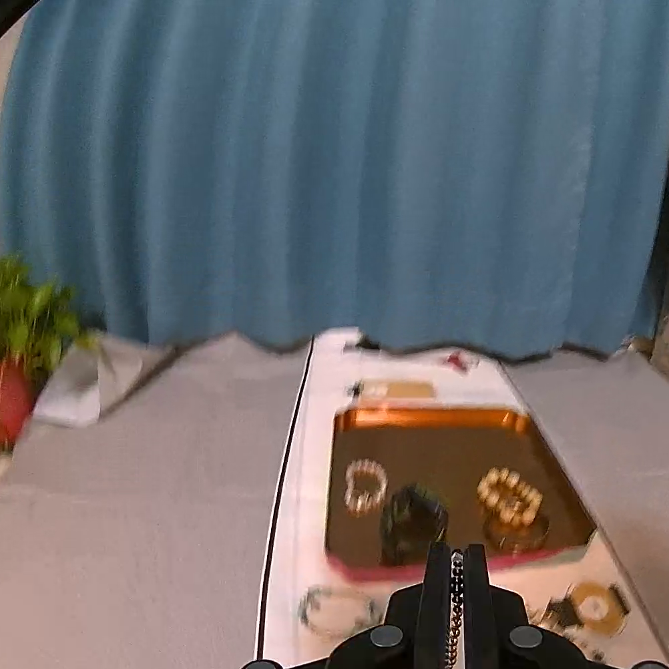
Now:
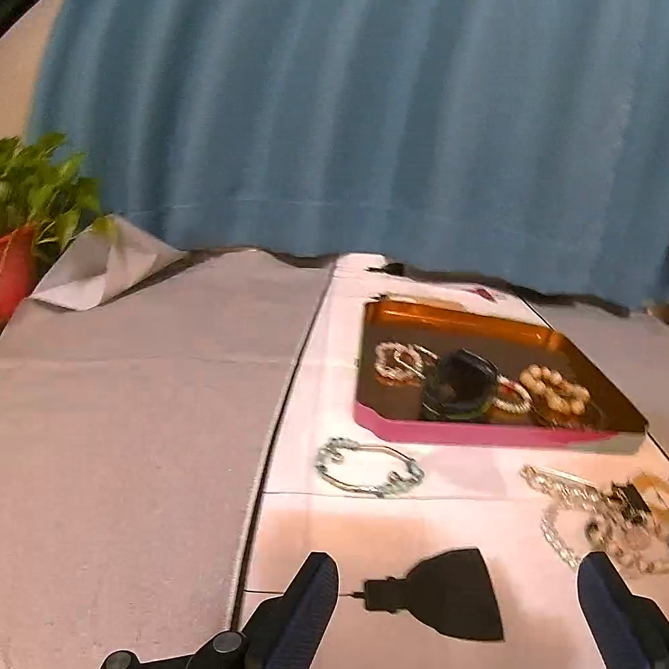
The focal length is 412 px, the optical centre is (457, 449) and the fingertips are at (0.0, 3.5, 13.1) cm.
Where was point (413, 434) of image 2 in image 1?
[376, 577]
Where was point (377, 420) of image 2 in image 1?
[344, 568]
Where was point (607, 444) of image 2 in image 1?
[549, 561]
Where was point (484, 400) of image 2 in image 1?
[437, 534]
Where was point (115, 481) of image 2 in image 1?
[142, 633]
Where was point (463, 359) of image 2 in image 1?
[417, 496]
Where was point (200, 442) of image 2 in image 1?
[205, 597]
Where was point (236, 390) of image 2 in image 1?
[228, 535]
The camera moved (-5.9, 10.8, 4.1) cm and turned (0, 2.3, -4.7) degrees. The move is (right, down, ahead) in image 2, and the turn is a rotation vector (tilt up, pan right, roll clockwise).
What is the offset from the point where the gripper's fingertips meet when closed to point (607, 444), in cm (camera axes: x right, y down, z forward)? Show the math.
Match in image 1: (549, 561)
Lens distortion: small
Without the rotation = (549, 561) rotated by (0, -2.3, 4.7) degrees = (522, 567)
Disparity in y = 567 - 444 = 123 px
Pixels from centre = 567 - 449 = 118 px
Depth = (focal length × move down - pixels from centre × move ahead) / disparity = (412 × 10.8 - 118 × 4.1) / 123 = (4449.6 - 483.8) / 123 = 3965.8 / 123 = 32.2 cm
Right of the camera ≈ 12.3 cm
Down from the camera ≈ -0.3 cm
From the fingertips = (right, down, depth) - fingertips = (12.3, -0.3, 32.2) - (0.0, 3.5, 13.1) = (12.3, -3.8, 19.1) cm
Between the fingers? no
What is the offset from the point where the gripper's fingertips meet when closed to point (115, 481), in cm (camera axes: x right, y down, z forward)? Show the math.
Match in image 1: (142, 633)
Lens distortion: too large to triangulate
Depth ≈ 18.7 cm
Right of the camera ≈ -21.0 cm
Down from the camera ≈ 2.0 cm
From the fingertips = (right, down, depth) - fingertips = (-21.0, 2.0, 18.7) - (0.0, 3.5, 13.1) = (-21.0, -1.5, 5.6) cm
Between the fingers? no
